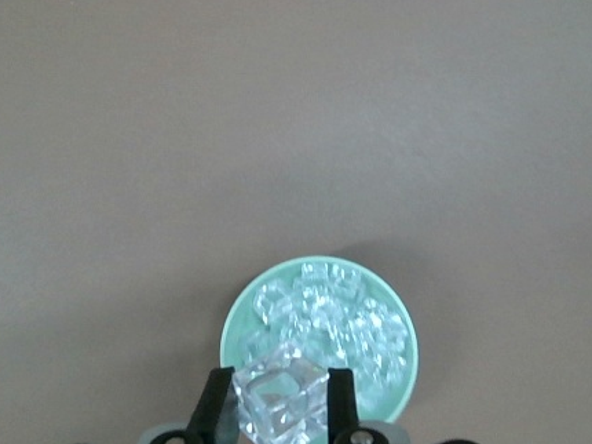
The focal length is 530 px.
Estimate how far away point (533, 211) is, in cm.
41.0
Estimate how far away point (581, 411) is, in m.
0.41
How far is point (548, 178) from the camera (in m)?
0.41
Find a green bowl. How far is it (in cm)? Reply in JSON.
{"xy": [240, 321], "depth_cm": 37.7}
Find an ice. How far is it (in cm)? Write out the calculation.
Position in the image: (280, 388)
Edges: (259, 359), (309, 440)
Apparent size = √((309 − 259)² + (440 − 359)²) = 95 px
Real size ≈ 2.9 cm
Depth = focal length × real size / apparent size = 530 × 2.9 / 95 = 16.2 cm
